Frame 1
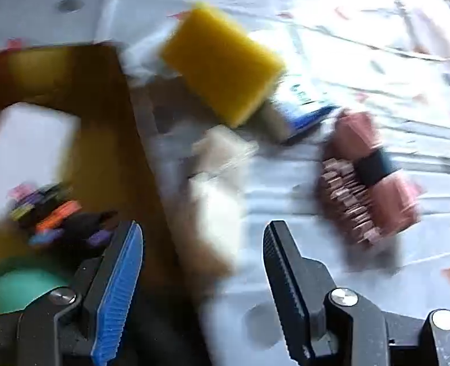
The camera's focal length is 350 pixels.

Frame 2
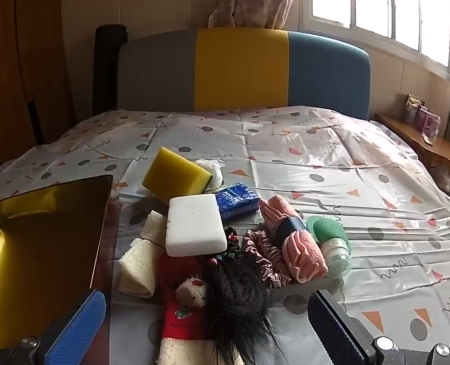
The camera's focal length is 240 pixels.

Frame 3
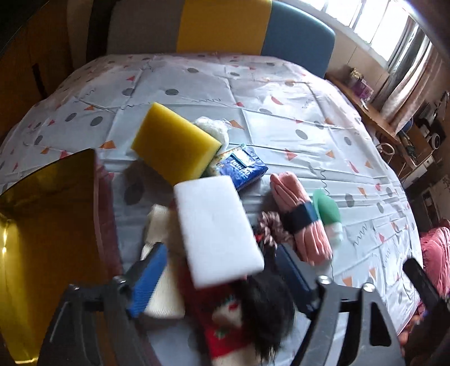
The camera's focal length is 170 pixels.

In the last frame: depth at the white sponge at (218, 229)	13.9 cm
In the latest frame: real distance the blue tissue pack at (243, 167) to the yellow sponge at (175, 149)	8.5 cm
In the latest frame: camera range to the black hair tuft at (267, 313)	12.2 cm
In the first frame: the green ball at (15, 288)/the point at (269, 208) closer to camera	The green ball at (15, 288)
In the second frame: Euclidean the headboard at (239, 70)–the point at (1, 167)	94.7 cm
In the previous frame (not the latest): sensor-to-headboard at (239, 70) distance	91.3 cm
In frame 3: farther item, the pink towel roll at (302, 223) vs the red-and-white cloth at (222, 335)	The pink towel roll
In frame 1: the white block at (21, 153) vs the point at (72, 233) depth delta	3.0 cm
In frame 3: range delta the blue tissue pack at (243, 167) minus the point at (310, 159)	-8.1 cm
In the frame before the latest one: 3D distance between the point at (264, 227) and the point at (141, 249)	16.7 cm
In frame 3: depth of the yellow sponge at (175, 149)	17.6 cm
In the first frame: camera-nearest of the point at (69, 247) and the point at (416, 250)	The point at (69, 247)
